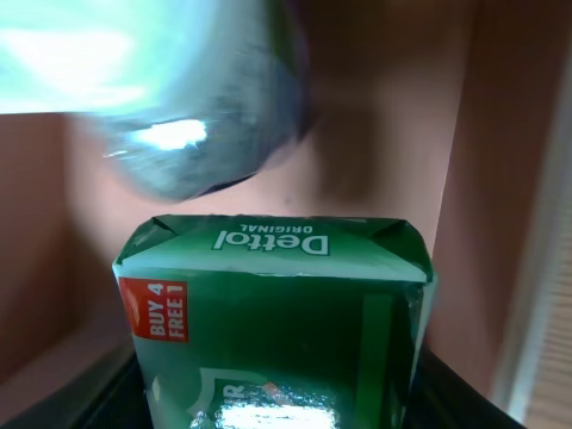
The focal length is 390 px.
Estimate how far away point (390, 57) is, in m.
0.169
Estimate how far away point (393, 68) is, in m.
0.169
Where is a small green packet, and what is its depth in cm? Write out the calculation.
Pixel: (278, 303)
Opposite edges: (129, 322), (426, 322)
Size in pixels = 426 − 129 = 297 px
True size ≈ 4.9 cm
Depth = focal length × true size / size in pixels = 390 × 4.9 / 297 = 6.4 cm
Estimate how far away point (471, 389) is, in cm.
6.2
